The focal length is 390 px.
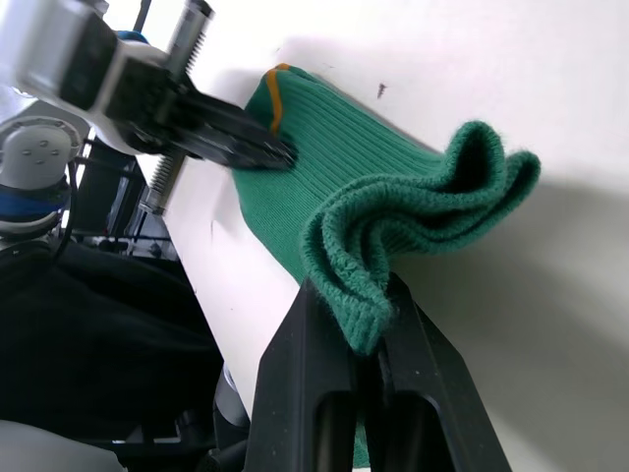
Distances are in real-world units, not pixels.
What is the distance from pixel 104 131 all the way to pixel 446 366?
209 millimetres

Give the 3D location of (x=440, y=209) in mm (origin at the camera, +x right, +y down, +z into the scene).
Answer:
(24, -4, 73)

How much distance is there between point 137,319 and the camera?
0.81 m

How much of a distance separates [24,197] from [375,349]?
0.33 metres

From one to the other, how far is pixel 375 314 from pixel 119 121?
0.621 ft

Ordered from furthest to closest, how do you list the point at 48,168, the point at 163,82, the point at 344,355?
the point at 48,168 > the point at 163,82 > the point at 344,355

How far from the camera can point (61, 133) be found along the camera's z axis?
263 mm

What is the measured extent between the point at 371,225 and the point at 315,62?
0.16m

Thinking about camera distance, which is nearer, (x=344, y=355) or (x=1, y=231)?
(x=344, y=355)

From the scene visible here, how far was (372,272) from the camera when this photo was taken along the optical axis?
7.0 centimetres

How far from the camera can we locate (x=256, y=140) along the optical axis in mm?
188

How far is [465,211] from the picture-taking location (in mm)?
78

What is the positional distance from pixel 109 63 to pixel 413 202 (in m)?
0.18

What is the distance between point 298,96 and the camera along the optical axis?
0.625 feet

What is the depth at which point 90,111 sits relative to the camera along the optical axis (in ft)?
0.62

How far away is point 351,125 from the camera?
15.6cm

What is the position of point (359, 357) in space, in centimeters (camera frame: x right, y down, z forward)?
(0.7, 2.1, 6.4)

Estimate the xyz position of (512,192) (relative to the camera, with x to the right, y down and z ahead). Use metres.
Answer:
(0.039, -0.008, 0.075)

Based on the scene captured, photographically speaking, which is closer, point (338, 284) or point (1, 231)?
point (338, 284)

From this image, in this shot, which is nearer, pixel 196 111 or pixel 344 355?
pixel 344 355

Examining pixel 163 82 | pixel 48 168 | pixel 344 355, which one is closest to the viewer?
pixel 344 355

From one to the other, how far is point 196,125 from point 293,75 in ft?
0.19

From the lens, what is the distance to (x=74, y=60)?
165 mm
